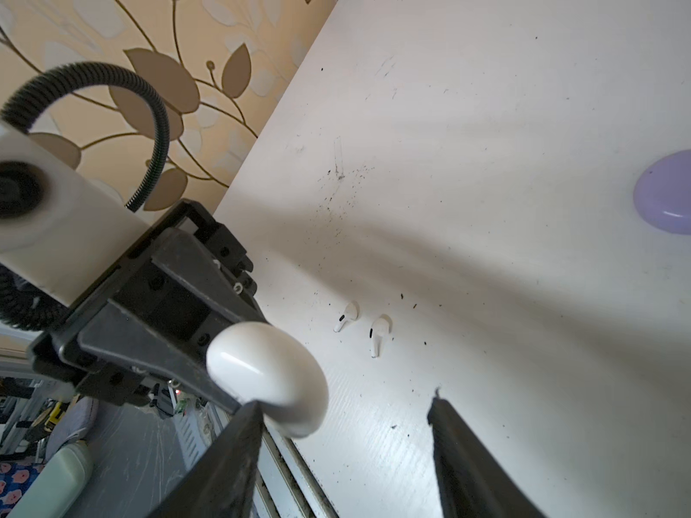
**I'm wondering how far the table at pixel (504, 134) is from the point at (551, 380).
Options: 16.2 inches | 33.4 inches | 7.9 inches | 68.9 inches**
7.9 inches

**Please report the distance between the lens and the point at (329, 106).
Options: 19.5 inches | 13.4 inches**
19.5 inches

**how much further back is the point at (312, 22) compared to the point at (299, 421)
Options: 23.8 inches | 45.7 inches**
23.8 inches

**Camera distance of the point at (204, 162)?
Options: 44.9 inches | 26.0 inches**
26.0 inches

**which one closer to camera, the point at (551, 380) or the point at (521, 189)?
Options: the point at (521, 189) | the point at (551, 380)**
the point at (551, 380)

